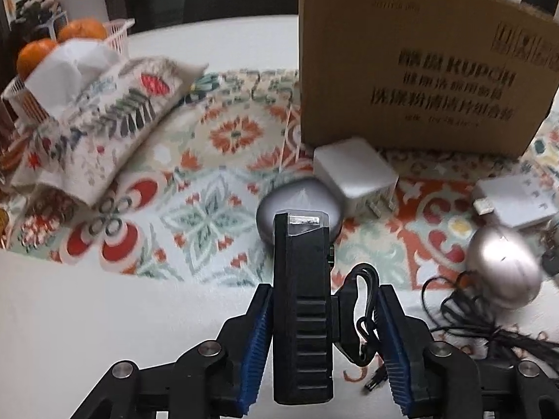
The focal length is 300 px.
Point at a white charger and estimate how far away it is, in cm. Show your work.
Location: (348, 167)
Endpoints: (333, 144), (383, 210)
Size in pixels = √((383 − 333)² + (210 − 144)²) = 83 px
Physical size ≈ 6.3 cm
Depth = focal length × physical size ÷ size in pixels = 300 × 6.3 ÷ 83 = 22.8 cm
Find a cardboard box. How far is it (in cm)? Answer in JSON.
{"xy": [411, 60], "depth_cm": 18.6}
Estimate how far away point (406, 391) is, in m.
0.067
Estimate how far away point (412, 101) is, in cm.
21.5
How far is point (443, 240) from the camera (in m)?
0.204
